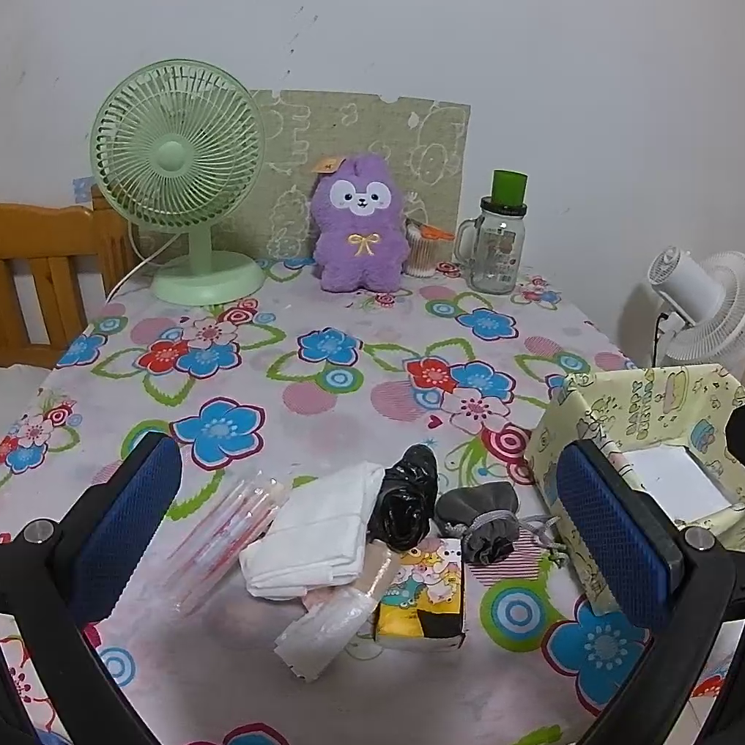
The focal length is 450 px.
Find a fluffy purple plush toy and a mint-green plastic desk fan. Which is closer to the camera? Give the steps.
Fluffy purple plush toy: at (356, 206), depth ≈ 64.9 cm
Mint-green plastic desk fan: at (177, 133), depth ≈ 44.9 cm
Comparison: 44.9 < 64.9
Closer: mint-green plastic desk fan
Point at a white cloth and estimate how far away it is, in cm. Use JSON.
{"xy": [316, 540], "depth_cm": 21.0}
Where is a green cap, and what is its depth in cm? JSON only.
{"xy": [507, 183], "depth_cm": 62.5}
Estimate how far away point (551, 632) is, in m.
0.213
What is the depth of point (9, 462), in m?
0.288
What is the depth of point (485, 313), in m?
0.624
